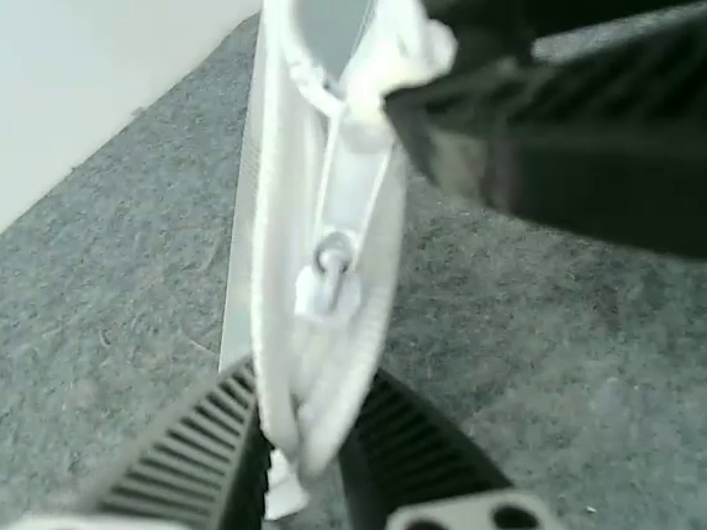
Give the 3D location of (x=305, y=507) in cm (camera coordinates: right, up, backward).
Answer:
(-2.0, -9.8, -22.6)

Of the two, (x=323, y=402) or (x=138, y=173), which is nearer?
(x=323, y=402)

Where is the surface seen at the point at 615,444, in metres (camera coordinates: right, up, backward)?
(0.095, -0.065, -0.203)

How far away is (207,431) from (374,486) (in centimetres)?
2.9

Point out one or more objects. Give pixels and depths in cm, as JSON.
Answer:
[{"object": "small slider", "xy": [330, 260], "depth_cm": 9.4}]

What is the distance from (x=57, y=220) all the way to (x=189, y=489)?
1.115 ft

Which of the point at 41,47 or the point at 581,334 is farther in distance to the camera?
the point at 41,47

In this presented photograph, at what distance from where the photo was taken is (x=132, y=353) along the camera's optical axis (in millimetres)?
294

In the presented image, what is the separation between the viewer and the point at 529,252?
250 millimetres

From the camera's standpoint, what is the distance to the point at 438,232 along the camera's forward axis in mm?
270

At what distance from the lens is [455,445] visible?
0.091m

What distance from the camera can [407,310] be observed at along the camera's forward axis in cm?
25.4

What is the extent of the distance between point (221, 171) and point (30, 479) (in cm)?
19.5

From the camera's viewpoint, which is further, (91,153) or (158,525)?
(91,153)

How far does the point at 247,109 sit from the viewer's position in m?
0.364

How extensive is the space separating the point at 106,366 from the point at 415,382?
0.551 ft

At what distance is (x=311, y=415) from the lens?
10.0cm

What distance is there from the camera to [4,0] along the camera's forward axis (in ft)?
1.145
